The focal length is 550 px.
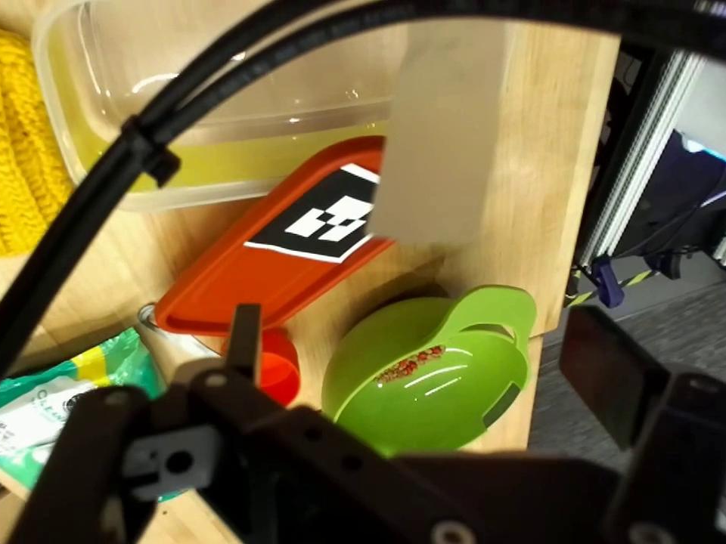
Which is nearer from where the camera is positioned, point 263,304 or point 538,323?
point 263,304

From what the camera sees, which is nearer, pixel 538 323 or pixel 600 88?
pixel 600 88

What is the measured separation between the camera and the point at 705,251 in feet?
3.318

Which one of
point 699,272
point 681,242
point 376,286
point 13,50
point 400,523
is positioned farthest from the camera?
point 699,272

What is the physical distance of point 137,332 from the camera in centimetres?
40.6

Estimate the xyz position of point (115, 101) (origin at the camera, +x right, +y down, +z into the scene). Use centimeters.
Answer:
(-14.6, -10.1, 31.6)

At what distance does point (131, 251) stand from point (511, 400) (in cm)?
36.3

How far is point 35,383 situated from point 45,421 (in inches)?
1.33

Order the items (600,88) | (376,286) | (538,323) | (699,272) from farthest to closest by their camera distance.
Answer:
(699,272)
(538,323)
(376,286)
(600,88)

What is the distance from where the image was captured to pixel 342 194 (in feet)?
1.098

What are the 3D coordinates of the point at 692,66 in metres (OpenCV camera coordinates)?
(0.373, -0.234, 0.667)

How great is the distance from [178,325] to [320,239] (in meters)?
0.127

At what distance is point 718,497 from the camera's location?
8.3 cm

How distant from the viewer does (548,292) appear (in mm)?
587

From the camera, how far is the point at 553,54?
0.400 metres

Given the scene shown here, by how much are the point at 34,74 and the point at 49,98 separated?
0.029 m

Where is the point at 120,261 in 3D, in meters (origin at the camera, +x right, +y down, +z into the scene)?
(-0.176, -0.008, 0.390)

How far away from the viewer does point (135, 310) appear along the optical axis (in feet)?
1.388

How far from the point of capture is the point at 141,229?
380 mm

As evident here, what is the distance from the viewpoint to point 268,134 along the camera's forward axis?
0.364 m

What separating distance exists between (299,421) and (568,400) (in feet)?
11.892

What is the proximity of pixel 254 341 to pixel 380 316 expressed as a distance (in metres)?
0.348

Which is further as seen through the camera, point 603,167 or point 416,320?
point 603,167
